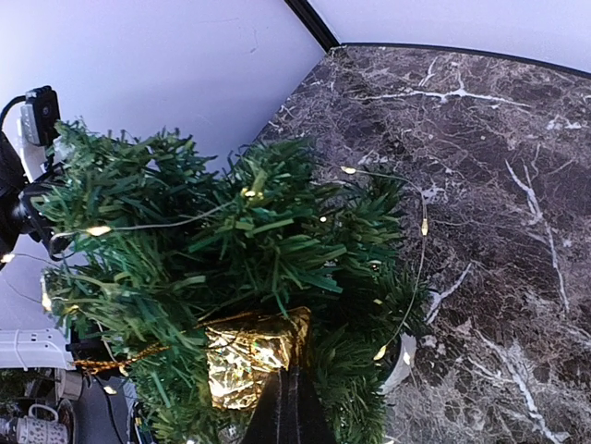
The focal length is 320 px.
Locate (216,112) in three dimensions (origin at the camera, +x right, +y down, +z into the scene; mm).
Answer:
(-144, -225, 609)

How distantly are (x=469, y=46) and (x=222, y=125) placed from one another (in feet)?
1.614

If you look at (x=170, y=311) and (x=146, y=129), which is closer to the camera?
(x=170, y=311)

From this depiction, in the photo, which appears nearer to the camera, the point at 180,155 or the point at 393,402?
the point at 180,155

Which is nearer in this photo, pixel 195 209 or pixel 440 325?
pixel 195 209

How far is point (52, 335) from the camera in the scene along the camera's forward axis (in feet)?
1.262

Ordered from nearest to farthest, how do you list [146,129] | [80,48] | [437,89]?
[437,89], [80,48], [146,129]

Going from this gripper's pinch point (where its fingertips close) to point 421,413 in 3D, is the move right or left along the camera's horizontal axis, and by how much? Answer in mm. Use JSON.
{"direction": "right", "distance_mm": 120}

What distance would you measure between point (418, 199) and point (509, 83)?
208 mm

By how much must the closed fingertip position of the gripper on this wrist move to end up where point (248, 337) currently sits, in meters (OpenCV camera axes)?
(-0.013, -0.016, 0.002)

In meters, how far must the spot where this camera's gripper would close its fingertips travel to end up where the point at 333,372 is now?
0.035

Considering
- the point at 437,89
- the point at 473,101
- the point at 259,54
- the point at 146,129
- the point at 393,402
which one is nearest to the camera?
the point at 393,402

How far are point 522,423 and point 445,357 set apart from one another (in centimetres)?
9.6

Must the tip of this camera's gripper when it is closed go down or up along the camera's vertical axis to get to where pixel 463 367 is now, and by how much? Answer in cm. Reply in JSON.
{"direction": "down", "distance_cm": 7.4}

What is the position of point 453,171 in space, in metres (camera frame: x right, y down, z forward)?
(0.188, -0.058, 0.320)

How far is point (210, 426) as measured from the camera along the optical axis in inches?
4.16

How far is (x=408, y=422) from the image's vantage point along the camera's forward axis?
23.2 centimetres

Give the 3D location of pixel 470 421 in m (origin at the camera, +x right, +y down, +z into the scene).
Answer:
(0.155, 0.167, 0.199)

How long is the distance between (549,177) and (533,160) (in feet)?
0.090

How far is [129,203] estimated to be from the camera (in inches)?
4.00

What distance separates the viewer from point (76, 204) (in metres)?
0.097

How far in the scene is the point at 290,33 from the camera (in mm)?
614

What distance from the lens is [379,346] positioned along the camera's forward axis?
0.461 ft

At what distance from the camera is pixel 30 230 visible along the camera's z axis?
29.5 cm

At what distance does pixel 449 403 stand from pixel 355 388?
164mm

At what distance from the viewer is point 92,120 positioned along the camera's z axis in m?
0.488

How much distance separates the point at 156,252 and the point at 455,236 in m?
0.286
